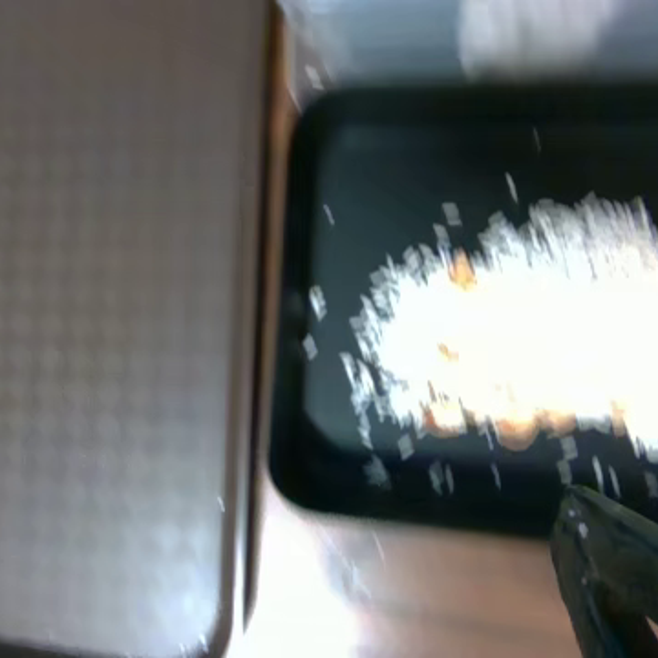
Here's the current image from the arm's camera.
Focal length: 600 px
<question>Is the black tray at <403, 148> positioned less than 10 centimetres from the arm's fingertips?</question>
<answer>nope</answer>
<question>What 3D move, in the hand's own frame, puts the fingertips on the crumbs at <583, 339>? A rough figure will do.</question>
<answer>0.15 metres right, then 0.04 metres down, then 0.17 metres forward</answer>
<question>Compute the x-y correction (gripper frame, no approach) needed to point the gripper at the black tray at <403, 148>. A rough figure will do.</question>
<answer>0.07 metres right, then 0.03 metres up</answer>
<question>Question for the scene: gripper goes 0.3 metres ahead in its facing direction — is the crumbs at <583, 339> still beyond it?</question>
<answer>nope</answer>
